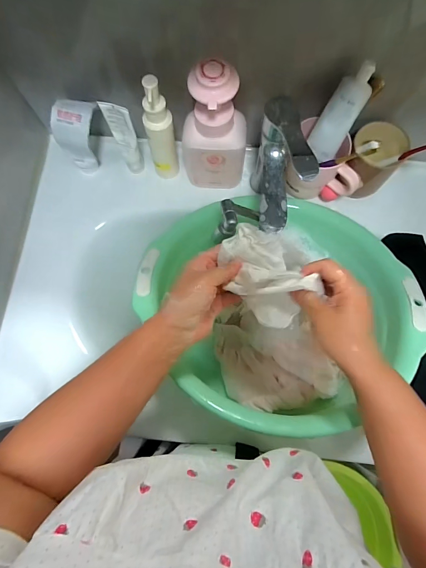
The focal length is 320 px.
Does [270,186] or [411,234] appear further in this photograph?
[411,234]

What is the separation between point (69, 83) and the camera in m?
0.486

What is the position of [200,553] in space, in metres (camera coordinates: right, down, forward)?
(-0.007, 0.156, 0.186)

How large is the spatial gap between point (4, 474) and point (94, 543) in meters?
0.119

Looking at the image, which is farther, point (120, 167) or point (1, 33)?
point (120, 167)

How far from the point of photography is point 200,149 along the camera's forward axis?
18.35 inches

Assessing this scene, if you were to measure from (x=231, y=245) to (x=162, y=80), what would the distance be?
1.086 feet

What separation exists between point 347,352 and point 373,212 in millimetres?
370

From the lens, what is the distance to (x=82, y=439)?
26.6 cm

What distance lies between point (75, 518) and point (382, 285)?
457 millimetres

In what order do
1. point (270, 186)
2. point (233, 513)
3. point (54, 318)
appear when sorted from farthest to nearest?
point (54, 318) → point (270, 186) → point (233, 513)

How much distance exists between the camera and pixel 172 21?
44.0cm

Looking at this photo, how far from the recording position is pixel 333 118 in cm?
42.9

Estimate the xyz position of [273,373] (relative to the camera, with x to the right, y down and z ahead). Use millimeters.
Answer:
(89, 131, 470)

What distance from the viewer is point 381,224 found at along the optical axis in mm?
554

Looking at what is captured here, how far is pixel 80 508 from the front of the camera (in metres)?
0.192

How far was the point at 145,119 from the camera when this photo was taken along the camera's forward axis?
445 millimetres

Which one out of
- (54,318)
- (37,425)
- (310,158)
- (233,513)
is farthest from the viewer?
(54,318)

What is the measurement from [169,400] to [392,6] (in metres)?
0.751

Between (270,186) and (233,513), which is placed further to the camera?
(270,186)

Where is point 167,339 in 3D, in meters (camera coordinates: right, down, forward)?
(-0.043, 0.052, 0.302)

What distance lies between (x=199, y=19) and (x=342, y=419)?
537 millimetres

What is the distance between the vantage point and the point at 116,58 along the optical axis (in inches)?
19.07
